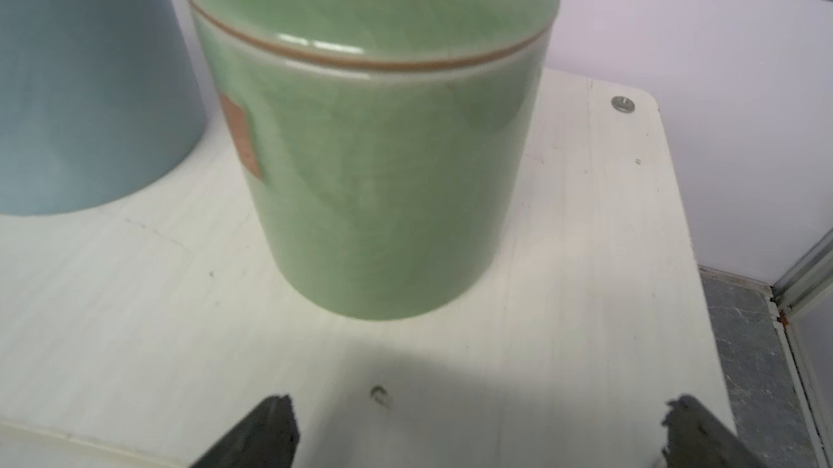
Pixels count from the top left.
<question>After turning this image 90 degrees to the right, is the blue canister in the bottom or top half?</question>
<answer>top</answer>
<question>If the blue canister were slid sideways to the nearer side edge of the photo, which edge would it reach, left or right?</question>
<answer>left</answer>
